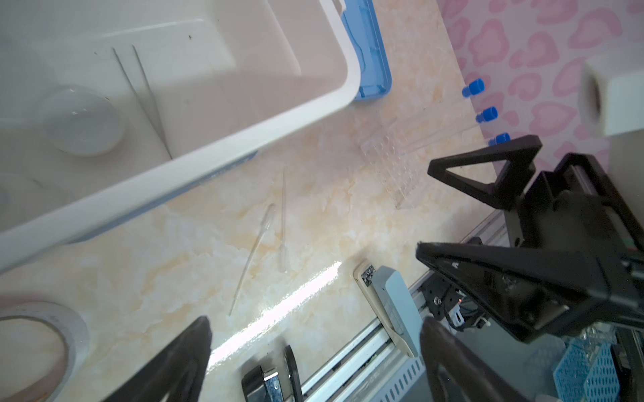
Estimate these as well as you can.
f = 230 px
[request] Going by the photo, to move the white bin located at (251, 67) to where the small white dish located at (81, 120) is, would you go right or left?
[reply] left
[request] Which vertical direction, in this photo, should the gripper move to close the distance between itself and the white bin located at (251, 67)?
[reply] up
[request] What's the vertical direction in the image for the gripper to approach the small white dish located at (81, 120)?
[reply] up
